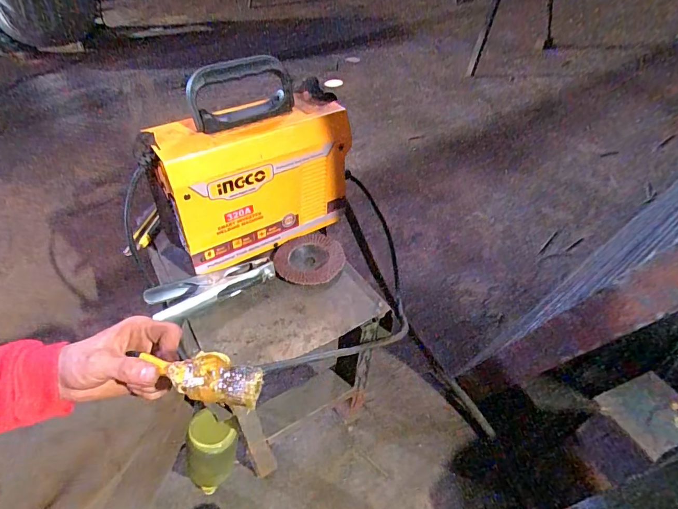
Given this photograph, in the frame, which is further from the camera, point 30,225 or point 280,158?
point 30,225

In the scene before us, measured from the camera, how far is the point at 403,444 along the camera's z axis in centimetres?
68.1

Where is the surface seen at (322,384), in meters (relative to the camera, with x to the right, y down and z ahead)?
(-0.027, 0.197, 0.607)

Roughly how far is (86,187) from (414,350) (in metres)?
1.111

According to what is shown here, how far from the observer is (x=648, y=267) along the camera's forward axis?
0.369m

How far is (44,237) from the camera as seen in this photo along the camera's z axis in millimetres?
1045

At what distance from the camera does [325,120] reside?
1.737 ft

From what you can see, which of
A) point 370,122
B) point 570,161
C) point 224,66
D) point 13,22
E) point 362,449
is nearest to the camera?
point 224,66

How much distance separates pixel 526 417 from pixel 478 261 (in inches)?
15.97

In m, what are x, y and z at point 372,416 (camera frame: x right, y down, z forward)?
(0.058, 0.286, 0.714)

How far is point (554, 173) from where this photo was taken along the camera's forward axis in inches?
49.31

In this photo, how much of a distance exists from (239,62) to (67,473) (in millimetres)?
473

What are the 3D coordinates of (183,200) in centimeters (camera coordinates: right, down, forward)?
(-18.4, -6.3, 46.2)

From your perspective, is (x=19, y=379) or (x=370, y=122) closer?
(x=19, y=379)

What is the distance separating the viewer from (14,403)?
332 mm

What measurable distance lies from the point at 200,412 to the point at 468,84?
1.687 metres

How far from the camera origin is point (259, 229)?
1.822 ft

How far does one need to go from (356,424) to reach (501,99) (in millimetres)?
1489

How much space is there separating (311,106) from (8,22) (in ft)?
7.919

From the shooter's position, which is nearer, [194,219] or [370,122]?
[194,219]

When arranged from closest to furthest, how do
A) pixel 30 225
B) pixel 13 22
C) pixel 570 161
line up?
1. pixel 30 225
2. pixel 570 161
3. pixel 13 22

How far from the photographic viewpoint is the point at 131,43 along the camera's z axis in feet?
7.604

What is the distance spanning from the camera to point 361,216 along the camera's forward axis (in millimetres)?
1078
